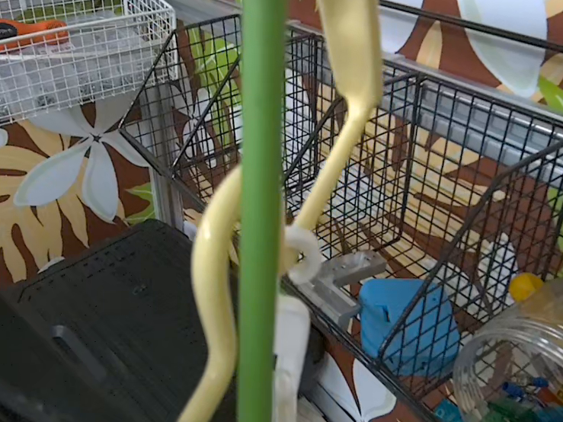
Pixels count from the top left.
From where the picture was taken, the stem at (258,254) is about 6.3 cm away.
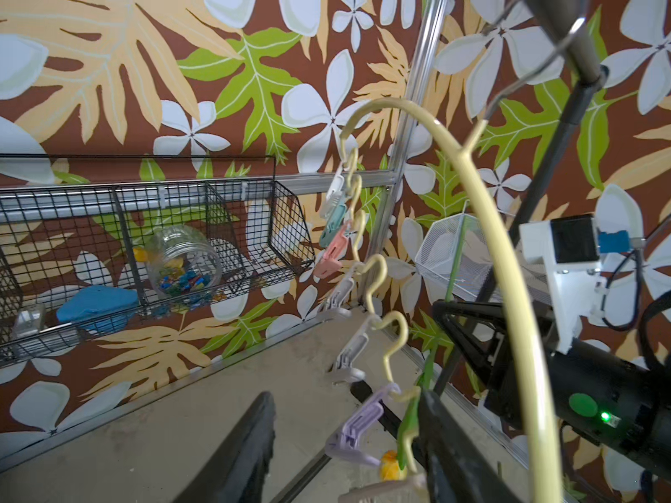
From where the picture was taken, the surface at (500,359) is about 21.8 cm away.
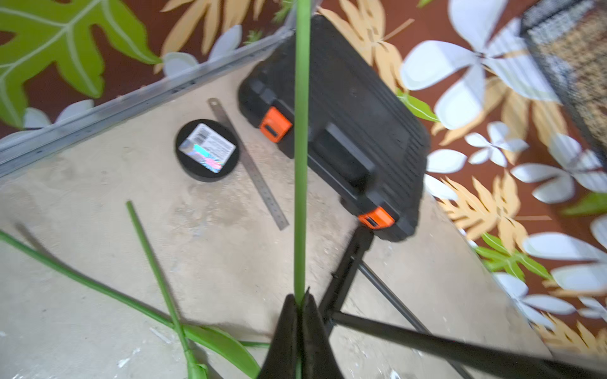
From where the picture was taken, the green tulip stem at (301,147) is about 7.6 cm away.
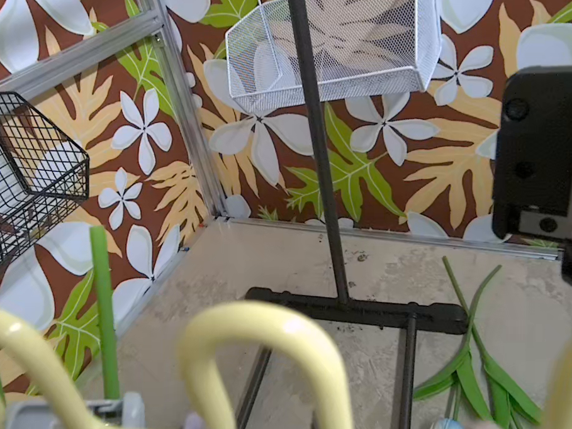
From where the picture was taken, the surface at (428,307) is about 58.3 cm away.
